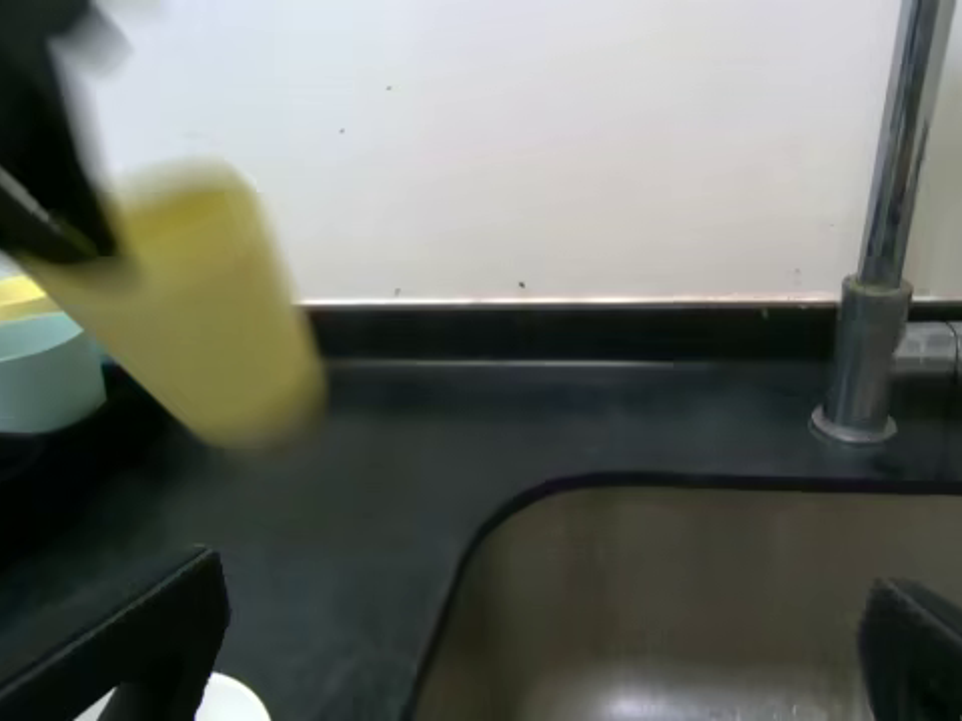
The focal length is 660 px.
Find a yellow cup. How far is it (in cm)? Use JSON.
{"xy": [181, 307], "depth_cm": 22.4}
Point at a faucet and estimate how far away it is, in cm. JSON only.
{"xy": [886, 347], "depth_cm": 36.5}
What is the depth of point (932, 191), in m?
0.432
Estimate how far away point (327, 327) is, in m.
0.523
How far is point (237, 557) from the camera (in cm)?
34.1
